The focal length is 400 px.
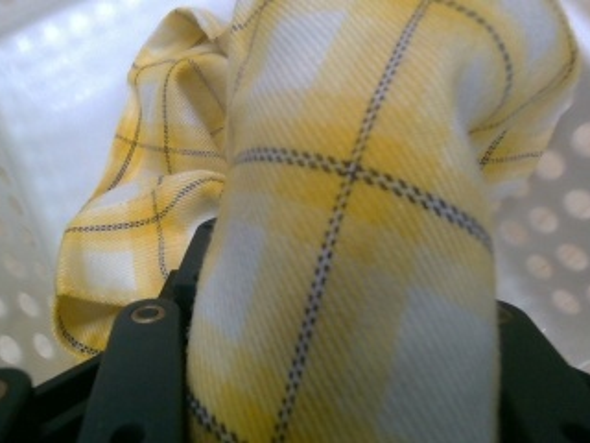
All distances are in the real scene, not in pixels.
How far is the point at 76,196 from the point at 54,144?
2.7cm

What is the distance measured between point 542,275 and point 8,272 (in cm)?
18.0

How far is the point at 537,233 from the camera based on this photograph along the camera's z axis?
14.0 centimetres

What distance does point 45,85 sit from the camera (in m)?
0.171

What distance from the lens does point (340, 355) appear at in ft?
0.149

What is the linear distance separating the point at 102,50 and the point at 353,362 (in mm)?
189

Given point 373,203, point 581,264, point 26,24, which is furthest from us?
point 26,24

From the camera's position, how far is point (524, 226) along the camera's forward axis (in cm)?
14.4

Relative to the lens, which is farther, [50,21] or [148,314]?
[50,21]

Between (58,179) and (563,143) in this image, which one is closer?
(563,143)

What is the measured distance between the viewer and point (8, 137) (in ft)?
0.530

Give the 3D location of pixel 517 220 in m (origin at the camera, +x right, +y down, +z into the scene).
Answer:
(0.076, 0.000, 0.145)

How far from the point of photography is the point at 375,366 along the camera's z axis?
1.77 inches

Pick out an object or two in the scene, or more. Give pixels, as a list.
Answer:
- cloth (349, 211)

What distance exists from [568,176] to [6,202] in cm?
18.5

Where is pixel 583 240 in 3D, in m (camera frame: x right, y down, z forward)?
(0.086, 0.006, 0.127)

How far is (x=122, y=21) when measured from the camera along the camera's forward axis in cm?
18.3

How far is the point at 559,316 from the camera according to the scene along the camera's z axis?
0.492 ft
